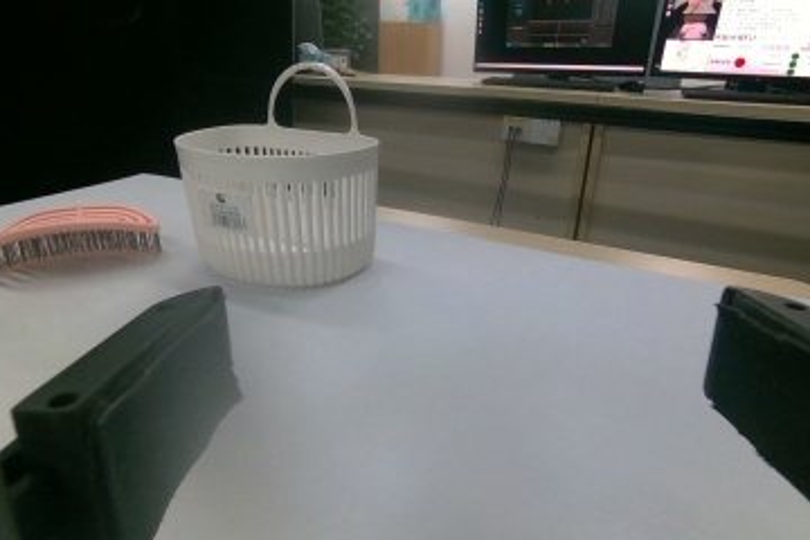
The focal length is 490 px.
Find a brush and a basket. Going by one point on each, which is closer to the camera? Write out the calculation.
Brush: pixel (70, 230), depth ≈ 38.6 cm
Basket: pixel (277, 181), depth ≈ 32.9 cm
Comparison: 32.9 < 38.6
Answer: basket
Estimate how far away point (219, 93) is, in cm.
131.3
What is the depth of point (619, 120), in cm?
138.5
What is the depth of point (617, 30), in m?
1.596
